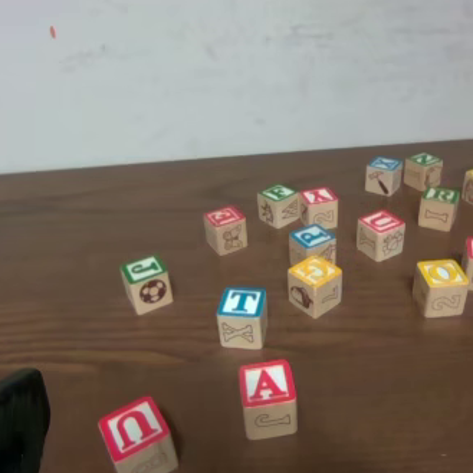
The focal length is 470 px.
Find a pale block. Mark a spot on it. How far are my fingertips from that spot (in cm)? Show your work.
Where the fingertips would meet: at (265, 395), depth: about 9.5 cm
Pale block: at (145, 279), depth: about 35.0 cm
Ahead = object depth - fingertip depth = 35.0 - 9.5 = 25.5 cm
Right of the fingertips: about -9.2 cm
Down from the fingertips: about 0.3 cm
Straight-line distance = sqrt(ahead^2 + right^2 + down^2) = sqrt(25.5^2 + (-9.2)^2 + 0.3^2) = 27.1 cm
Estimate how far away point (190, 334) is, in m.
0.34
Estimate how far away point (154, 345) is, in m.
0.33
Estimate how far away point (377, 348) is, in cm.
32.1
